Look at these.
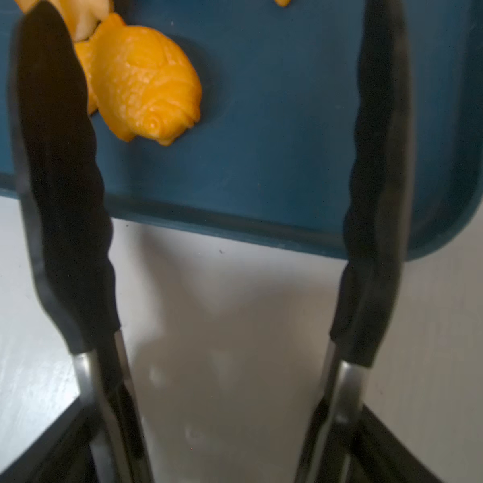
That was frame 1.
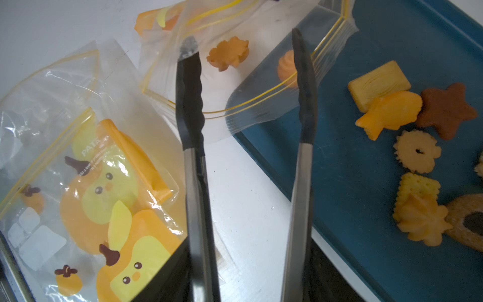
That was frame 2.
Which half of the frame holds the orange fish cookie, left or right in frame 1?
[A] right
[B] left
[B]
